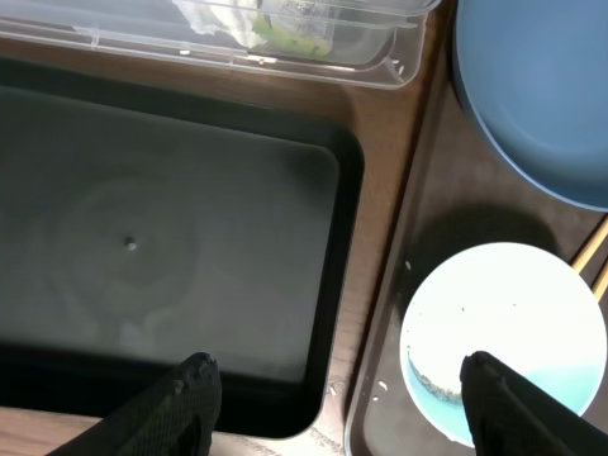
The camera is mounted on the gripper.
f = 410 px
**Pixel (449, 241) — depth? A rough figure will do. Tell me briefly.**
The camera is 28 centimetres from pixel (449, 241).

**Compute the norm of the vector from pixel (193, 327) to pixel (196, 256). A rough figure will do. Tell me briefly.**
Looks like 5 centimetres.

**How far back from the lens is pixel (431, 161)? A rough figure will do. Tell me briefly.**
It's about 28 centimetres away.

